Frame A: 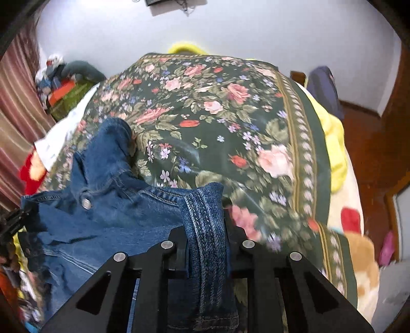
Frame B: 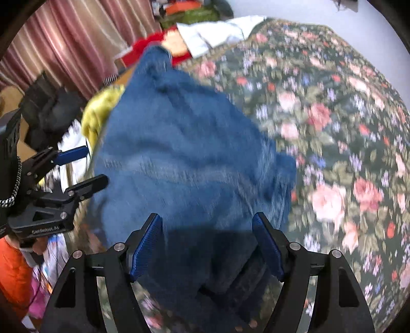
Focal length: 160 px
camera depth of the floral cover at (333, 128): 189 mm.
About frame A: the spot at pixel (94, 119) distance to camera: 396 mm.
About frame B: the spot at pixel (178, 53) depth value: 390 mm.
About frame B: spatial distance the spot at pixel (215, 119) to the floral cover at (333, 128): 207 mm.
